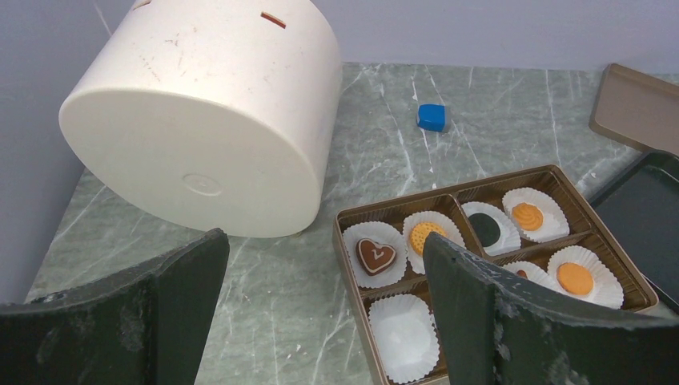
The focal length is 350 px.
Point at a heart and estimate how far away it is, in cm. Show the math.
Pixel: (375, 254)
Edge pixels: (367, 238), (385, 269)
Apparent size = sqrt((385 - 367)**2 + (269 - 238)**2) = 36 px
True size ~ 4.4 cm
Depth = focal length * true size / apparent size = 350 * 4.4 / 36 = 42.8 cm
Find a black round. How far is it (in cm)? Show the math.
Pixel: (487, 228)
Edge pixels: (478, 213), (494, 243)
Apparent size = sqrt((494 - 478)**2 + (243 - 213)**2) = 34 px
True size ~ 4.3 cm
Depth = focal length * true size / apparent size = 350 * 4.3 / 34 = 44.3 cm
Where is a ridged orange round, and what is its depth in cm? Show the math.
Pixel: (527, 212)
Edge pixels: (520, 204), (536, 228)
Apparent size = sqrt((536 - 520)**2 + (228 - 204)**2) = 29 px
True size ~ 3.9 cm
Depth = focal length * true size / apparent size = 350 * 3.9 / 29 = 47.1 cm
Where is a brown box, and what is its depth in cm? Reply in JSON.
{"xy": [545, 178], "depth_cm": 47.6}
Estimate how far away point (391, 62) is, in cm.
65.1
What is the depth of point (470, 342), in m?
0.096
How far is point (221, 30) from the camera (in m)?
0.269
